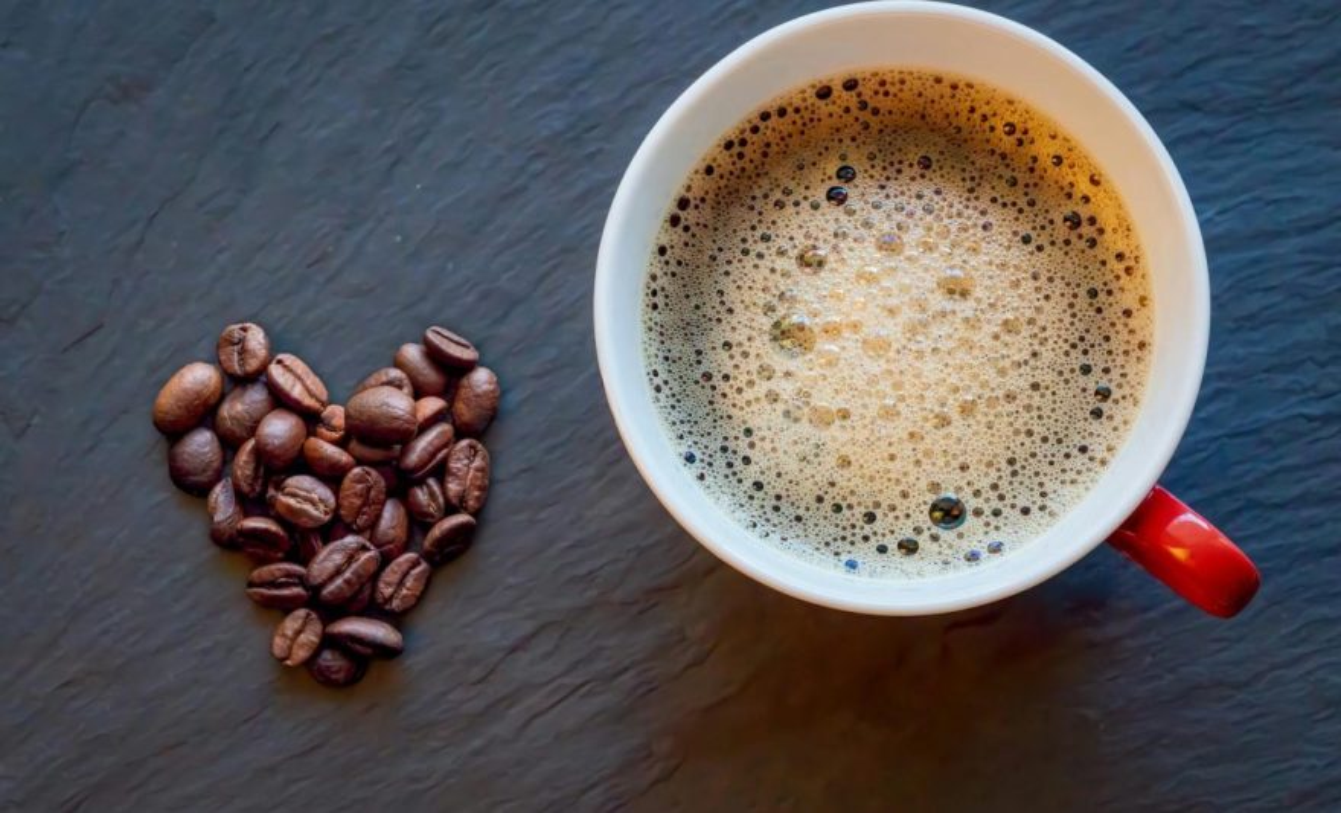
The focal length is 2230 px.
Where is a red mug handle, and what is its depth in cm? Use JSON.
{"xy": [1187, 554], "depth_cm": 30.6}
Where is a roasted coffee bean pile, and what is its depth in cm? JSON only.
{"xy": [334, 485], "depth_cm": 36.0}
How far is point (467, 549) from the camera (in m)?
0.358
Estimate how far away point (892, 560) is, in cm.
32.9
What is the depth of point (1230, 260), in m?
0.357
